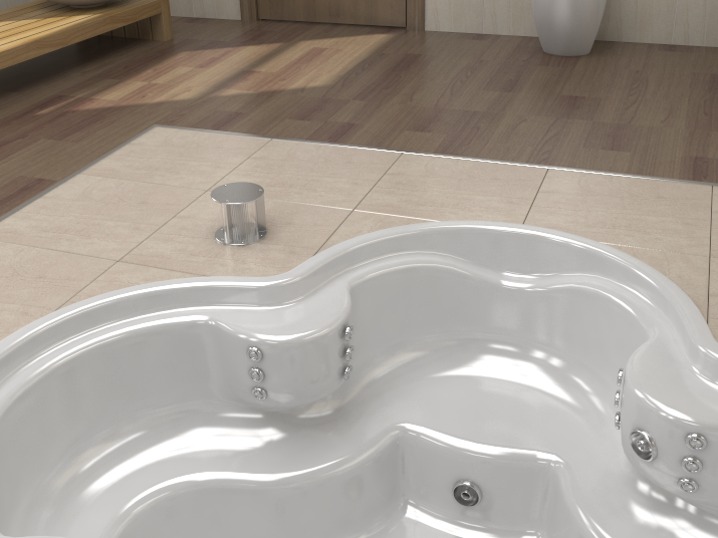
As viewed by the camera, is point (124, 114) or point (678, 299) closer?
point (678, 299)

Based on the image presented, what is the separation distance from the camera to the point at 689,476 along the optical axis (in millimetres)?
1919

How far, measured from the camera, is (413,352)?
2599mm

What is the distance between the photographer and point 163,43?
4.52 metres

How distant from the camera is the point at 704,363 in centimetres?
196

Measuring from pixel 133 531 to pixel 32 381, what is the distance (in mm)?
439

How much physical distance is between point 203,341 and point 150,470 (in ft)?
1.14

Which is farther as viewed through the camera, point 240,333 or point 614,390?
point 614,390

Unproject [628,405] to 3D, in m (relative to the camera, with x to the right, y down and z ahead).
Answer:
(0.59, 0.30, 2.00)

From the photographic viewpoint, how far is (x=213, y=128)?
3.35 meters

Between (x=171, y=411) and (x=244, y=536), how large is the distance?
37 centimetres

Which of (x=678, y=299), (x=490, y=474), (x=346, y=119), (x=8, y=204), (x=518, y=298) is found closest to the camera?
(x=678, y=299)

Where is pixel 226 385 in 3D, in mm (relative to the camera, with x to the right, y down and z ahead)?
(-344, 303, 2318)

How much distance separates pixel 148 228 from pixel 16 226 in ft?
1.33

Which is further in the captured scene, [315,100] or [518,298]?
[315,100]

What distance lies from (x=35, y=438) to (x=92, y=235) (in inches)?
27.3

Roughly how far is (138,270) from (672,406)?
1362mm

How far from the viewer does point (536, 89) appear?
3.67 meters

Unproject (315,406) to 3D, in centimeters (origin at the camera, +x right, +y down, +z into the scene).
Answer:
(-12, 36, 239)

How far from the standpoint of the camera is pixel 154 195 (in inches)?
111

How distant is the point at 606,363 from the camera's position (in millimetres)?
2395

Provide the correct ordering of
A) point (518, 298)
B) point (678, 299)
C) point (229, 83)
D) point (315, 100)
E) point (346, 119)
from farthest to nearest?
point (229, 83) → point (315, 100) → point (346, 119) → point (518, 298) → point (678, 299)

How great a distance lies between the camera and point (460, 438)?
2.35 meters
